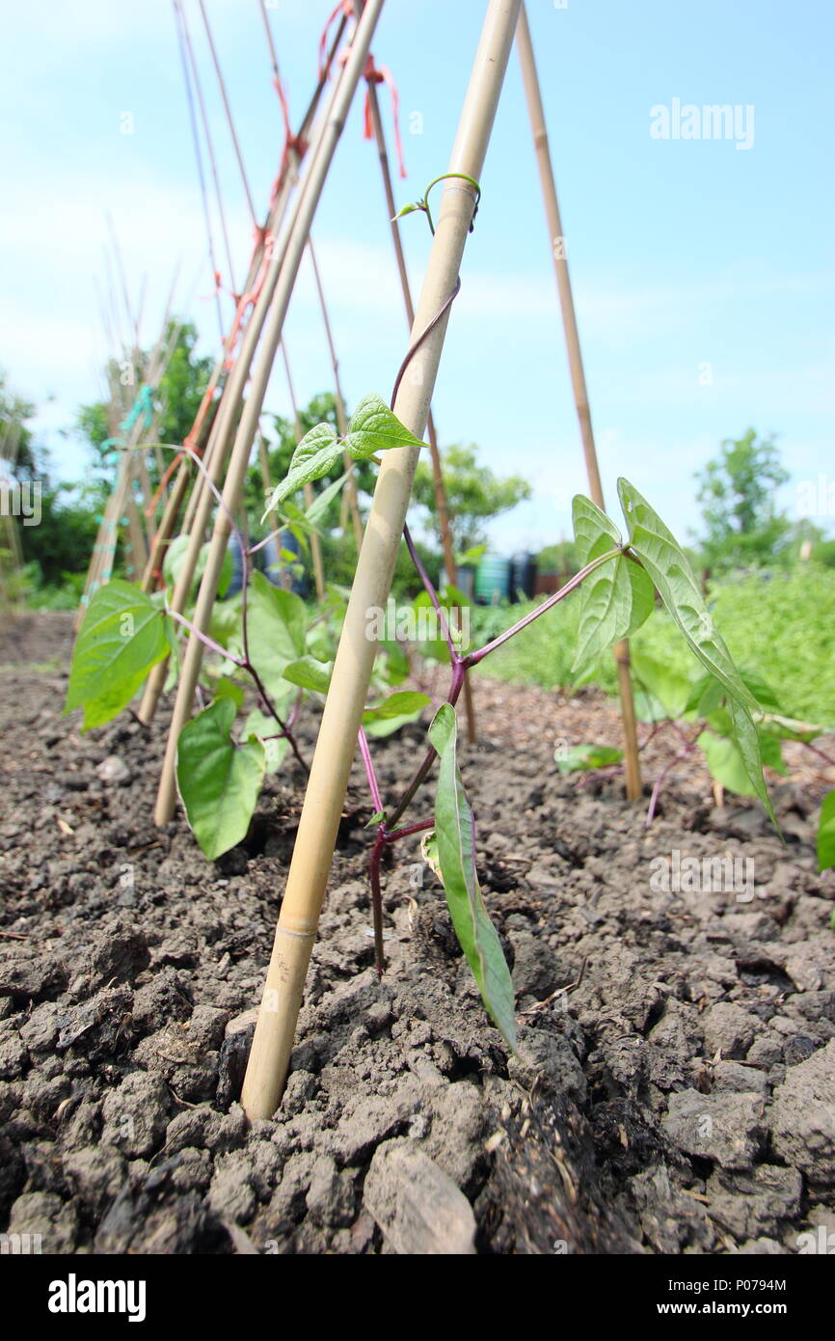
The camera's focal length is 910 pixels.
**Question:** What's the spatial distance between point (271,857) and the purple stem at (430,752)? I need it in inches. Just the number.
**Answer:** 9.3

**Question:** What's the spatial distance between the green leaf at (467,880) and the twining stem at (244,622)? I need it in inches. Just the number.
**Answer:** 10.4

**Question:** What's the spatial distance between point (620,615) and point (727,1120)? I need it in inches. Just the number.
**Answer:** 8.7

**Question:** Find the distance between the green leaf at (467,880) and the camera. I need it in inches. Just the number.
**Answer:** 12.3

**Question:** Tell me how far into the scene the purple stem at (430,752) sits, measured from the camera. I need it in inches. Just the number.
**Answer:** 15.2

